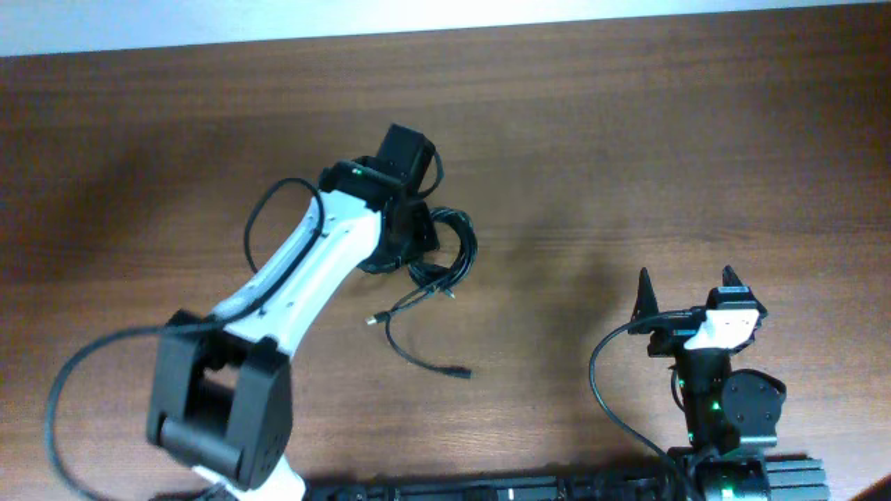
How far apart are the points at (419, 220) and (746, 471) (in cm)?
44.7
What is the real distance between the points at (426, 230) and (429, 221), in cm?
1.1
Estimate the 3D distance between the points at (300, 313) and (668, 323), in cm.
41.7
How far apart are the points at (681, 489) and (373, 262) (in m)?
0.420
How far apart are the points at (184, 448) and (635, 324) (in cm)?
48.8
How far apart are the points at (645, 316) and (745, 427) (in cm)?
15.9
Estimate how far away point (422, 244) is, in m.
0.771
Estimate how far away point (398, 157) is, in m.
0.667
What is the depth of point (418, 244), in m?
0.771
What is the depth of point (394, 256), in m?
0.760
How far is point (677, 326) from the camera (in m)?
0.699
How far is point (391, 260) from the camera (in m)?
0.770
